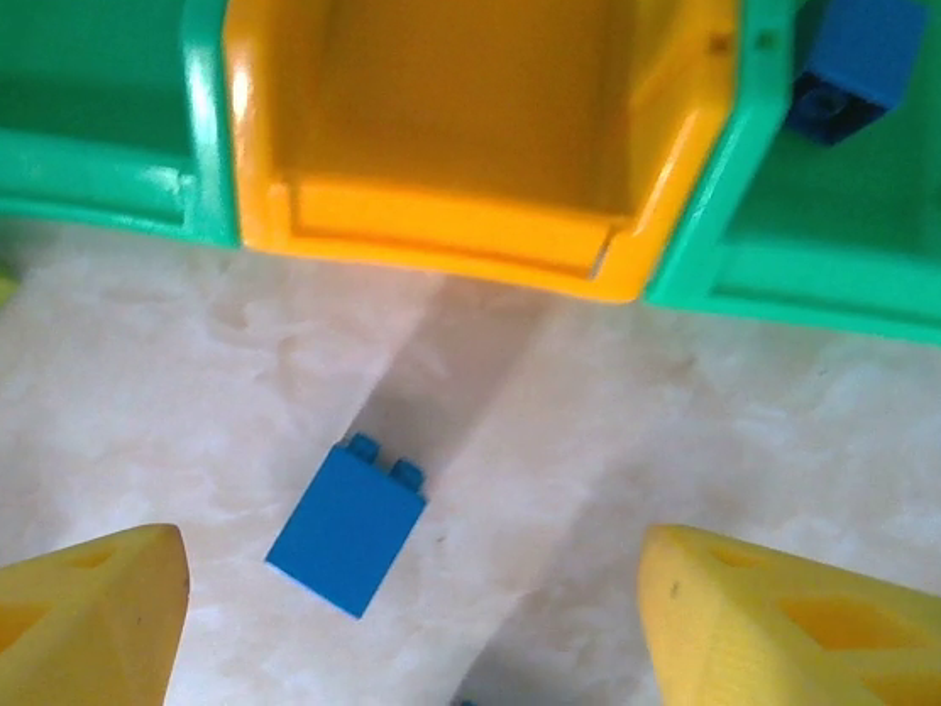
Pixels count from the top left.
**How far must I push the gripper forward so the fingertips line up with the orange bin at (483,80)? (in centimeters) Round it.**
18 centimetres

**How far must I push the gripper forward so the fingertips line up with the blue lego at (347,529)? (in centimeters) Round it.**
8 centimetres

**How far must I push the gripper forward so the fingertips line up with the green bin at (46,83)? (in centimeters) Round it.**
17 centimetres

**How far left/right must the TCP travel to sit in line with the blue lego at (347,529)? (in centimeters) Round it.**
2 centimetres to the left

**how much to move the arm left or right and up or down so it lines up with the green bin at (46,83)
(in centimeters) Round it.**
13 centimetres to the left and 4 centimetres up

**If the end effector should aim straight at the orange bin at (483,80), what in-plane move is needed? (in centimeters) Round it.**
3 centimetres to the right and 4 centimetres up

